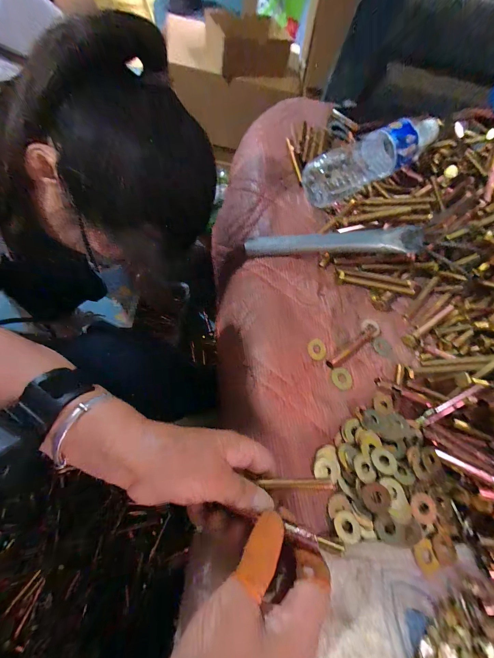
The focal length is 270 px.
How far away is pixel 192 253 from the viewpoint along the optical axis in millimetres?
720

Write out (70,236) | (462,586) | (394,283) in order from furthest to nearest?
1. (394,283)
2. (70,236)
3. (462,586)

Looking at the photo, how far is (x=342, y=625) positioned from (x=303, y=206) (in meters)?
0.447

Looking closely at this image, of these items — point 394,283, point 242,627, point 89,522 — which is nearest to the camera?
point 242,627

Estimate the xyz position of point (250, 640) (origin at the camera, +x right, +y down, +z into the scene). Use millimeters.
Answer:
(2, 169, 144)

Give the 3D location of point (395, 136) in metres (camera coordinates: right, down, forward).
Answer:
(0.199, -0.258, 0.356)

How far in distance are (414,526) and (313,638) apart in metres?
0.142

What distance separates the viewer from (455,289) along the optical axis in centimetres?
37.5

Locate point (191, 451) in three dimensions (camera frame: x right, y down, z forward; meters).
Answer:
(-0.041, 0.090, 0.194)

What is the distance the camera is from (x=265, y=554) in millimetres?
172

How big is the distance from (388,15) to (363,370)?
1.675ft

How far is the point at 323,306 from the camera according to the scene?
0.336 m

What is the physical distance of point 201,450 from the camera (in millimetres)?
196

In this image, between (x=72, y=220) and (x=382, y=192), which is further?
(x=382, y=192)

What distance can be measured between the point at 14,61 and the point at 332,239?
0.365m

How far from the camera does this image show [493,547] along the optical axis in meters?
0.243

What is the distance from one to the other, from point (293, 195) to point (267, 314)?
18.9 cm

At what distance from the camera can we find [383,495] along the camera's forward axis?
0.248 m

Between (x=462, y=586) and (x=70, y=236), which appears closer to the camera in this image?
(x=462, y=586)

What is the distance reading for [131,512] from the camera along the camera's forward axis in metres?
0.564

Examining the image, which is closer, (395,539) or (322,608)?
(322,608)

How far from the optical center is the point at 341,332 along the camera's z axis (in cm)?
33.0

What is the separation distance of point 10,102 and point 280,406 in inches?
15.52
